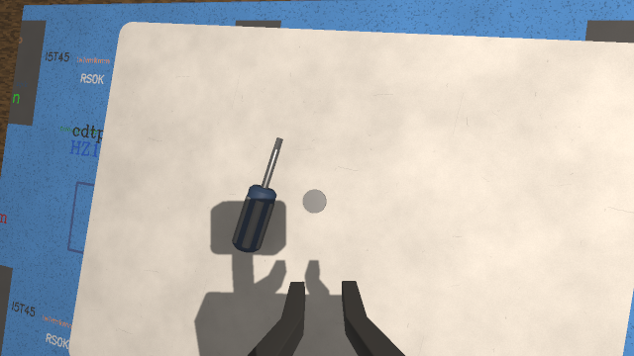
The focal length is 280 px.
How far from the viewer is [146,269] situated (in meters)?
0.264

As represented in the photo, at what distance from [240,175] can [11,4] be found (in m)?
2.424

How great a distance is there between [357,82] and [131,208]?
0.244m

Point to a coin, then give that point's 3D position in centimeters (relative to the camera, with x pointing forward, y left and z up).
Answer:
(314, 201), at (22.9, 0.2, -1.9)

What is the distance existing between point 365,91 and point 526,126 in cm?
12.0

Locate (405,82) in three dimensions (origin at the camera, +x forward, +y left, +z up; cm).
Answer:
(21.9, -7.0, 7.6)

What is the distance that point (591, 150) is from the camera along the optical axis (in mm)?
191

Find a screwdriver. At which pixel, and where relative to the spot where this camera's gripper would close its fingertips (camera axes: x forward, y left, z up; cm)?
(257, 210), offset (8.0, 5.0, 3.0)

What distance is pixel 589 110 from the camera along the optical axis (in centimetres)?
19.2

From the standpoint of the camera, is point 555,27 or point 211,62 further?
point 211,62

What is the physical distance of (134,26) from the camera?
10.87 inches

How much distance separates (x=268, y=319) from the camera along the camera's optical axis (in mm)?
236

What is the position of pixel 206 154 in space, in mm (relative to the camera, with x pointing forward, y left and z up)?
(254, 102, 21)

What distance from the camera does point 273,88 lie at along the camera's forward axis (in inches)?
9.53

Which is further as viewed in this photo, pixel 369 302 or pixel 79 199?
pixel 79 199

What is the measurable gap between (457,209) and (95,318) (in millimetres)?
353

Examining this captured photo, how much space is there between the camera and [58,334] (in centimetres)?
28.5

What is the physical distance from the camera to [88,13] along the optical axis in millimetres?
291

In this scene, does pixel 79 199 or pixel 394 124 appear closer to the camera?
pixel 394 124
